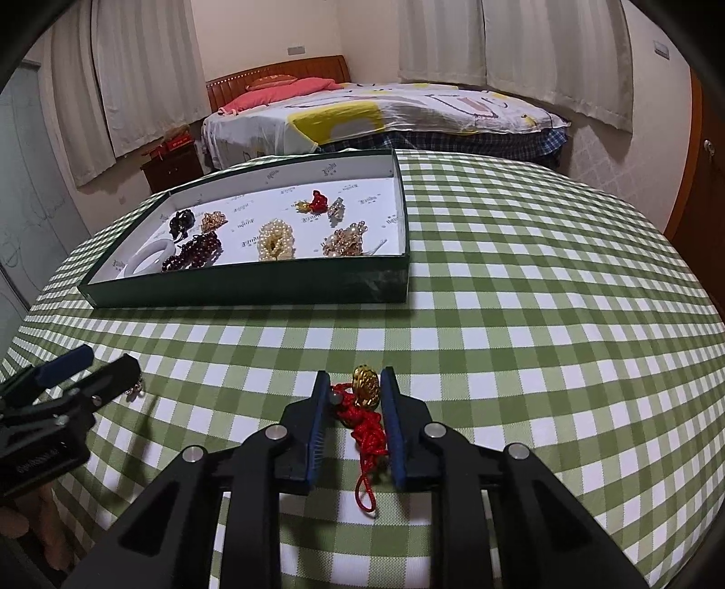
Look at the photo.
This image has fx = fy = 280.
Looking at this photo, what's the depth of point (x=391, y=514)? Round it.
It's about 9 cm away.
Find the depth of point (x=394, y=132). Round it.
It's roughly 55 cm from the lens.
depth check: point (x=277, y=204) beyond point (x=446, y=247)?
Yes.
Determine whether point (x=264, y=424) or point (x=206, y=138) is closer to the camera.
Point (x=264, y=424).
